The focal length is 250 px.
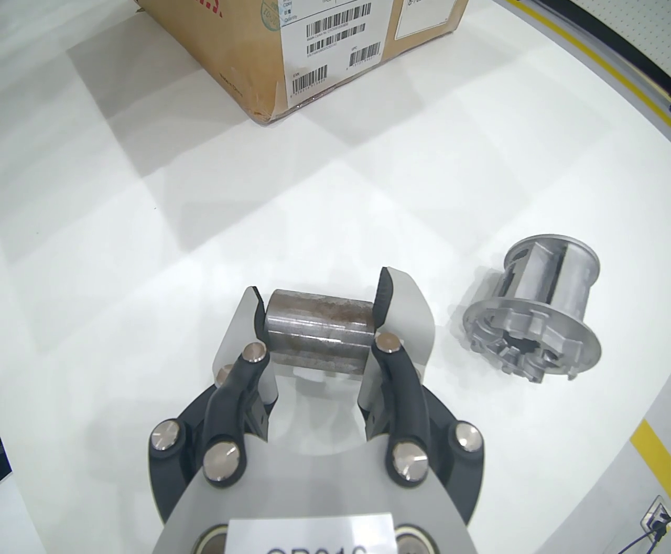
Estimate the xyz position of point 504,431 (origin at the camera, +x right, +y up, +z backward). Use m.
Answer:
(0.096, -0.083, -0.134)

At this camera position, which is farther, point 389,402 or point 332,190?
point 332,190

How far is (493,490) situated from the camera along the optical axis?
126 mm

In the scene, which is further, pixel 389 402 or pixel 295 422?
pixel 295 422

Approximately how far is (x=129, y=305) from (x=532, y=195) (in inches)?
11.09

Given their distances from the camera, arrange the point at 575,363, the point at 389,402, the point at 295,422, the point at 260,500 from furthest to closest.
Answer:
the point at 295,422 > the point at 575,363 > the point at 389,402 > the point at 260,500

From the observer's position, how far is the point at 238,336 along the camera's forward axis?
97mm

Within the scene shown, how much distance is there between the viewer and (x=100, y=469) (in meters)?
0.13

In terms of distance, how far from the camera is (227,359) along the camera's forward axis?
0.09m

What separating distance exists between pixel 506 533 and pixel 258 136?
0.942 feet

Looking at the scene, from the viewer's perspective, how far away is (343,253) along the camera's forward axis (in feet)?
0.53

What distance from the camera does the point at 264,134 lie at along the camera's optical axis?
190mm

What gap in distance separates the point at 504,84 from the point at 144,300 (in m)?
0.34

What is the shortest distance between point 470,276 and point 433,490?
133 millimetres

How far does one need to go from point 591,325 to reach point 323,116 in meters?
0.24

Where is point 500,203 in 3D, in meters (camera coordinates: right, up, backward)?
(0.123, 0.053, -0.175)

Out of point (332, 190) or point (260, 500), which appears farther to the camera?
point (332, 190)

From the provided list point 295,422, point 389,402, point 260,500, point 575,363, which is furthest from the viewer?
point 295,422

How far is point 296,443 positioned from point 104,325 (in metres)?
0.13

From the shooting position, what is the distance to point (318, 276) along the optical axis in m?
0.16

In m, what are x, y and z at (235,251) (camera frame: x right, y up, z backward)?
(-0.059, 0.016, -0.162)

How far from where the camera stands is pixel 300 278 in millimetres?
158

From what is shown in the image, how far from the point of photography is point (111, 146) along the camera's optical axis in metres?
0.19
